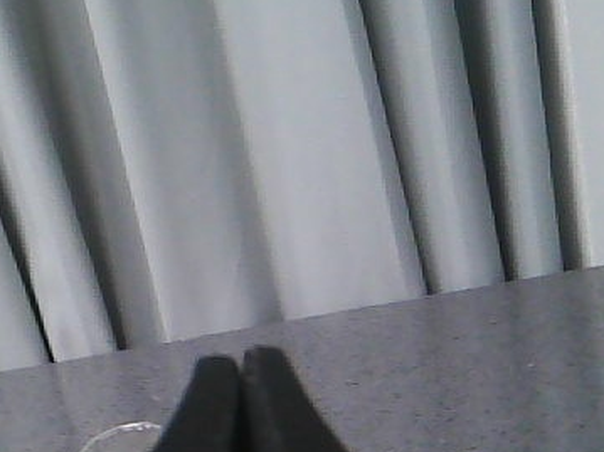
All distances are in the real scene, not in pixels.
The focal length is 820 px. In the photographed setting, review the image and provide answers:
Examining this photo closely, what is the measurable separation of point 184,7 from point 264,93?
0.10 m

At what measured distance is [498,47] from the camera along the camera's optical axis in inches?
28.32

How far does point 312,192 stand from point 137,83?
0.613 feet

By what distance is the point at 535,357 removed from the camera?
0.63 meters

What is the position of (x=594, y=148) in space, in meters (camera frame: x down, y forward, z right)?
(-0.068, 0.738, 0.254)

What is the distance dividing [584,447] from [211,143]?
39.9 cm

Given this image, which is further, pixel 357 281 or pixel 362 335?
pixel 357 281

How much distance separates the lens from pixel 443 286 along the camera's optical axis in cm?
78.1

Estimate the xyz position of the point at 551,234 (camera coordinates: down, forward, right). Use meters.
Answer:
(0.007, 0.770, 0.225)

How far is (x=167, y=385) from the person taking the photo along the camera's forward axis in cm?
69.6

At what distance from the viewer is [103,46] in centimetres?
69.2

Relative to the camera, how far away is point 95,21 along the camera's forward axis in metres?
0.69

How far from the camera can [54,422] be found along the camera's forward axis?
0.67m

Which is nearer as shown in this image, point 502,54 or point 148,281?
point 502,54

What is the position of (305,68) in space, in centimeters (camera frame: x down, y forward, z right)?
(-13.9, 71.9, 0.3)

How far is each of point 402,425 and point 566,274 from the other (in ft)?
0.88

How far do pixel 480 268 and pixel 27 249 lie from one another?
0.42m

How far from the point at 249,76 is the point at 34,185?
0.22m

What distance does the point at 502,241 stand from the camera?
0.78 metres

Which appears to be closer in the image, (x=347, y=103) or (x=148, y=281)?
(x=347, y=103)

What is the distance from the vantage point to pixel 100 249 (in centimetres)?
77.5
